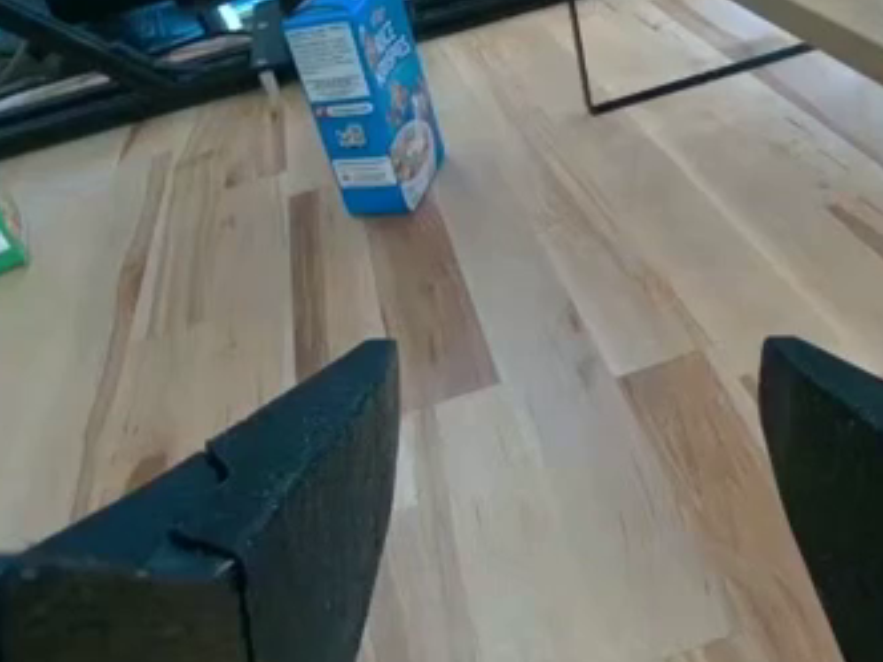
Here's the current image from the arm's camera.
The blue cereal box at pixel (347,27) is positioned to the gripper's left.
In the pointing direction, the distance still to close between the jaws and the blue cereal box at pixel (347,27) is 14.0 inches.
